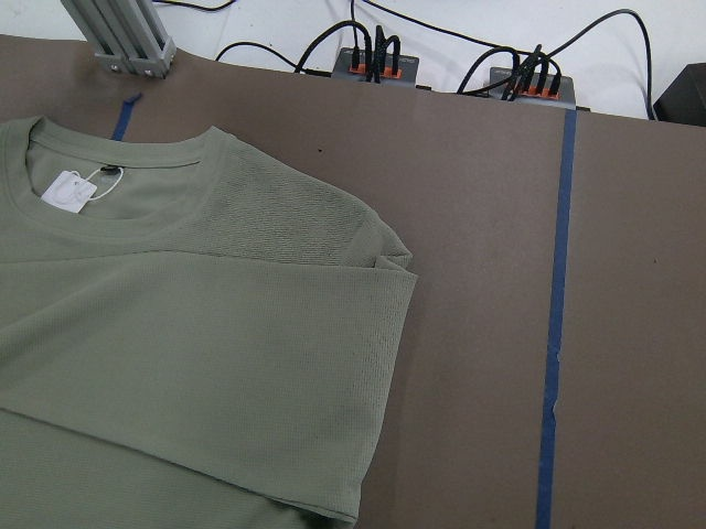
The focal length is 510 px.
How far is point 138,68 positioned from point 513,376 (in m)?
0.425

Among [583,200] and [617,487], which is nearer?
[617,487]

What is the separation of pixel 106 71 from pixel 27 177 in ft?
0.412

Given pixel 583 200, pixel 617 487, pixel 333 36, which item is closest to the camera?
pixel 617 487

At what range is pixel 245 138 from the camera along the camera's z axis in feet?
1.517

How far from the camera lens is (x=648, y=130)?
45.5 centimetres

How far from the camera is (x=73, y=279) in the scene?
420mm

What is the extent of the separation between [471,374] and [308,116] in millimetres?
268

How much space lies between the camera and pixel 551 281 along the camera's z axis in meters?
0.411

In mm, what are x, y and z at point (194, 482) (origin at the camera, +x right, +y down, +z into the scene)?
(-115, 158, 367)

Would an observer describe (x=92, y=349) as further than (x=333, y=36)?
No

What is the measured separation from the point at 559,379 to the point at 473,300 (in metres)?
0.087

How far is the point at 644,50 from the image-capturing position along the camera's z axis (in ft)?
1.997

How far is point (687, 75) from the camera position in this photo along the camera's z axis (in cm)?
51.9

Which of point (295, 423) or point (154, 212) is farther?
point (154, 212)

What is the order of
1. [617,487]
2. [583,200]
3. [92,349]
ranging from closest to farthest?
[617,487] < [92,349] < [583,200]

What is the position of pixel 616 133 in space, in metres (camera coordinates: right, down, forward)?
(0.233, -0.115, 0.454)

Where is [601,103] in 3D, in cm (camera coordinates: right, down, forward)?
(28.5, -18.4, 58.6)

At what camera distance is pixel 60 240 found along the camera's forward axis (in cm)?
43.2

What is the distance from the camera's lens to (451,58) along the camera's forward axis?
2.008 feet

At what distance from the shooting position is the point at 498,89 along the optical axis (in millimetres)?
557

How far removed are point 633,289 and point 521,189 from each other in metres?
0.121

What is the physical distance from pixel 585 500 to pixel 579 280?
6.44 inches
